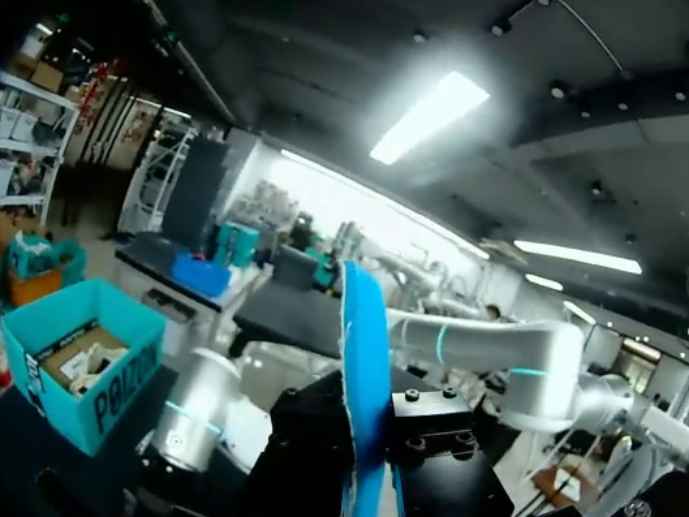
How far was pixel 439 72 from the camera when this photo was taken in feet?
7.676

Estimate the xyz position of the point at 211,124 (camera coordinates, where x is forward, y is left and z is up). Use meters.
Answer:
(5.466, 3.239, 3.191)

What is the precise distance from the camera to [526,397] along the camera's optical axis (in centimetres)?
30.2

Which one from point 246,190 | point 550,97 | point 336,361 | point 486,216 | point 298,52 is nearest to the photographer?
point 336,361

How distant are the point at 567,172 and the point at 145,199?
19.768ft

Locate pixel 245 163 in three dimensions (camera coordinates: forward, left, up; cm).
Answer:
(636.2, 253.4, 239.4)

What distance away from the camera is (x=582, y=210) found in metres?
2.897

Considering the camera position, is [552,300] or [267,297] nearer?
[267,297]

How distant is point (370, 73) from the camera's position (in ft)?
10.204

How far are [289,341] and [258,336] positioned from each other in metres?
0.156

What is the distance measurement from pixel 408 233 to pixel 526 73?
513.1cm

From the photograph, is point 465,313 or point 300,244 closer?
point 465,313

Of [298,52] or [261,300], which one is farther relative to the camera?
[298,52]

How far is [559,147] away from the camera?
6.268 feet

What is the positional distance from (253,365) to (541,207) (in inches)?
198.05

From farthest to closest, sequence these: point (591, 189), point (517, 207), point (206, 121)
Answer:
point (206, 121), point (517, 207), point (591, 189)

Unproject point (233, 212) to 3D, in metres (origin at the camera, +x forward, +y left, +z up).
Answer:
(6.635, 2.863, 1.179)

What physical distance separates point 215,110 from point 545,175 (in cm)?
642.9

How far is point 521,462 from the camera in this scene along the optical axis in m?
1.751

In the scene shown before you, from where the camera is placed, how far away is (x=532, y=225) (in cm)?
496.3

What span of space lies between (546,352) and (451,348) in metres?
0.181

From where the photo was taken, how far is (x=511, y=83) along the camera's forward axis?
1.921m

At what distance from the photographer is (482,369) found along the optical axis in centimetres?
41.1
